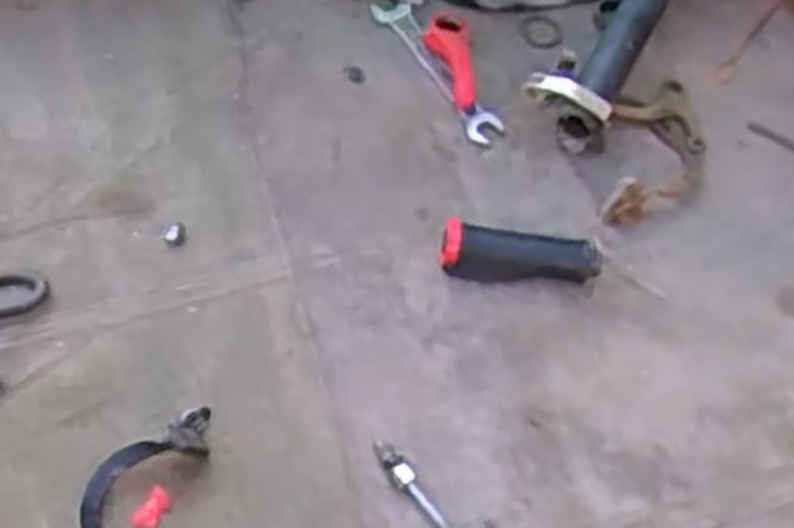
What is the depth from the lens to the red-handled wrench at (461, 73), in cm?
85.7
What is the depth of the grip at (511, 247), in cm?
76.8
